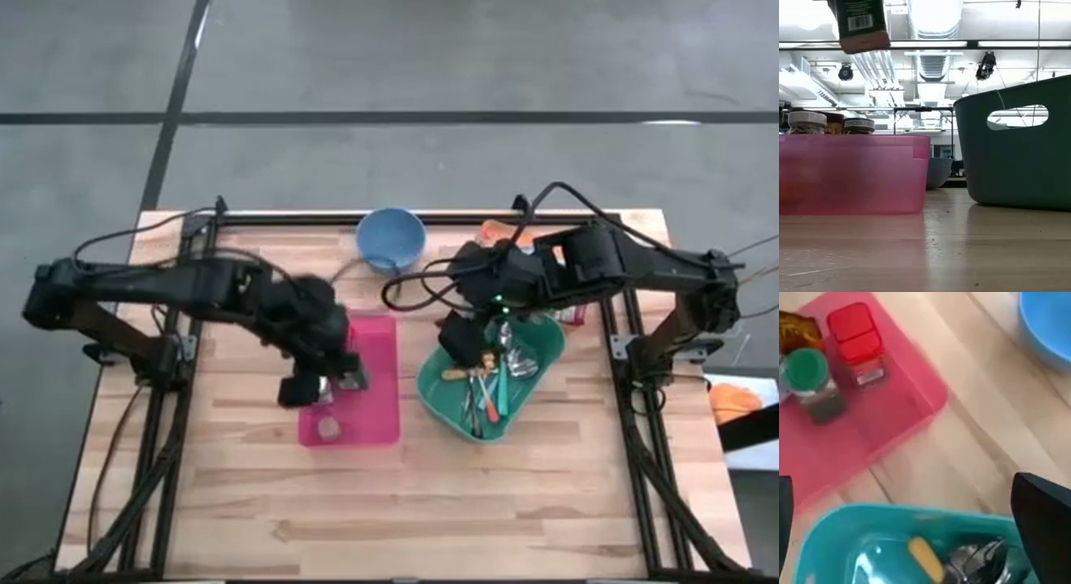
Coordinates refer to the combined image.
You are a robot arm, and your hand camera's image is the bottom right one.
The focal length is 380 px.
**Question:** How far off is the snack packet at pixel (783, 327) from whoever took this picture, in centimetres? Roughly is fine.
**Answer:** It's 36 centimetres away.

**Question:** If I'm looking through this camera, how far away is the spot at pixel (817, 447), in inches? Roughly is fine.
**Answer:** About 17 inches.

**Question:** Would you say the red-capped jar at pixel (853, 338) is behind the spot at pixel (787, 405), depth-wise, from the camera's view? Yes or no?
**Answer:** No.

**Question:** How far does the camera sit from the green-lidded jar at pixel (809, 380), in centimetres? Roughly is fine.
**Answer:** That's 34 centimetres.

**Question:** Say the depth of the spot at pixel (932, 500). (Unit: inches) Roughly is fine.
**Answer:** 17 inches from the camera.

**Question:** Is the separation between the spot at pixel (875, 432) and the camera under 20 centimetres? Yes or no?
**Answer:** No.

